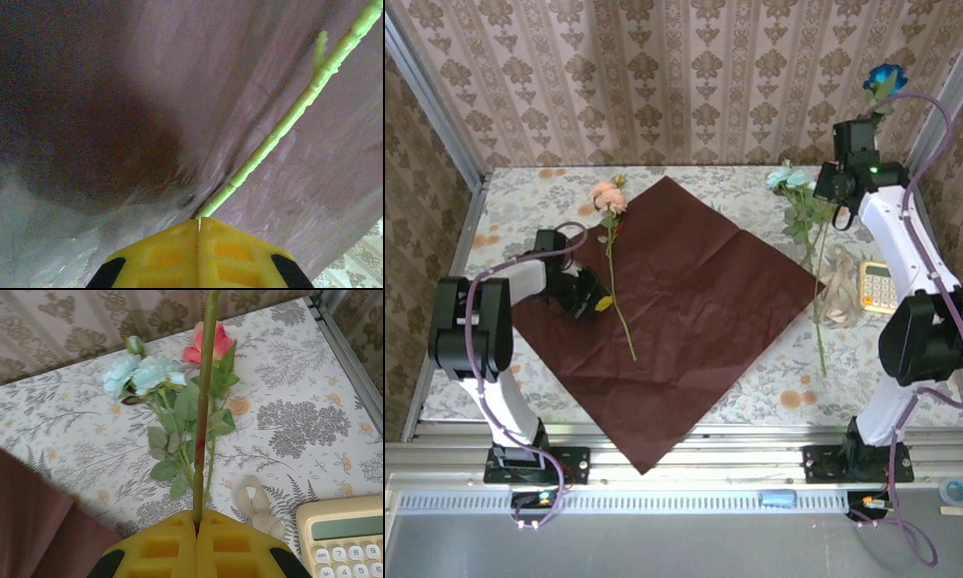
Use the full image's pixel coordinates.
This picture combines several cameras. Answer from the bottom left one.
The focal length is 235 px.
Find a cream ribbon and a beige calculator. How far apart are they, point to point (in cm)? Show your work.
Cream ribbon: at (257, 509), depth: about 28.9 cm
Beige calculator: at (344, 536), depth: about 27.4 cm
Difference in the image plane: about 10.3 cm
Depth difference = 28.9 - 27.4 = 1.5 cm
Straight-line distance = sqrt(difference in the image plane^2 + depth difference^2) = sqrt(10.3^2 + 1.5^2) = 10.4 cm
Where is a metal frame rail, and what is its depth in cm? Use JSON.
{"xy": [350, 357], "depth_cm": 36.7}
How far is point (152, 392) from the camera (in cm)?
35.0
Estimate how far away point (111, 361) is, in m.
0.392
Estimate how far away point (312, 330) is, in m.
0.383
